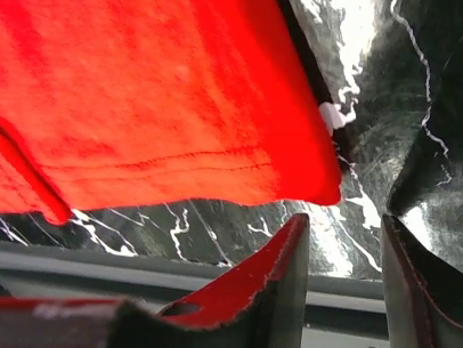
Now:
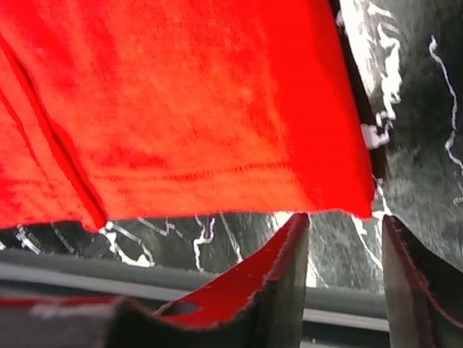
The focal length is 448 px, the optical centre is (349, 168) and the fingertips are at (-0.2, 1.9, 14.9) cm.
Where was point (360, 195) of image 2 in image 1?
[326, 182]
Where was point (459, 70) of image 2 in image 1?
[428, 32]
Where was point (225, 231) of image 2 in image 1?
[199, 220]
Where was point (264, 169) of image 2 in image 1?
[214, 156]
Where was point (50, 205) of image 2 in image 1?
[12, 198]
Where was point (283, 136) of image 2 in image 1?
[230, 118]
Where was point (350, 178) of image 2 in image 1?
[312, 164]
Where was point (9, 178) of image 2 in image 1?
out of view
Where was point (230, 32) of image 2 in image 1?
[151, 0]
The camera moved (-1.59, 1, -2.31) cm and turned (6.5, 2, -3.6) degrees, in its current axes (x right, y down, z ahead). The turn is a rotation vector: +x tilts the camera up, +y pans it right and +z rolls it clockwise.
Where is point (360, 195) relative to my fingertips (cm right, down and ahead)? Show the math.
Match in image 1: (326, 182)
Lens distortion: small
With the camera's turn undone = (326, 182) rotated by (-6.5, -2, 3.6) degrees = (308, 231)
Disparity in x = 308 - 360 = -52 px
Pixels from centre = 308 - 349 = -41 px
Depth = (focal length · move right - pixels from centre · move ahead) / disparity = (448 · (-1.59) - (-41) · (-2.31)) / (-52) = (-712.32 - 94.71) / (-52) = -807.03 / (-52) = 15.5 cm
Right of the camera = (x - centre x) · depth / focal length = (360 - 349) · 15.5 / 448 = 0.4 cm
Down from the camera = (y - centre y) · depth / focal length = (195 - 168) · 15.5 / 448 = 0.9 cm
Offset = (right, down, depth) - fingertips = (0.4, 0.9, 15.5) - (-0.2, 1.9, 14.9) = (0.6, -1.0, 0.6) cm
Between the fingers? maybe
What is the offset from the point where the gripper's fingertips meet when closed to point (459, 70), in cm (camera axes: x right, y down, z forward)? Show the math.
Match in image 1: (428, 32)
Lens distortion: small
With the camera's turn undone = (428, 32) rotated by (-6.5, -2, 3.6) degrees = (417, 91)
Disparity in x = 417 - 459 = -42 px
Pixels from centre = 417 - 349 = 68 px
Depth = (focal length · move right - pixels from centre · move ahead) / disparity = (448 · (-1.59) - 68 · (-2.31)) / (-42) = (-712.32 - (-157.08)) / (-42) = -555.24 / (-42) = 13.2 cm
Right of the camera = (x - centre x) · depth / focal length = (459 - 349) · 13.2 / 448 = 3.2 cm
Down from the camera = (y - centre y) · depth / focal length = (70 - 168) · 13.2 / 448 = -2.9 cm
Offset = (right, down, depth) - fingertips = (3.2, -2.9, 13.2) - (-0.2, 1.9, 14.9) = (3.4, -4.8, -1.7) cm
Between the fingers? no
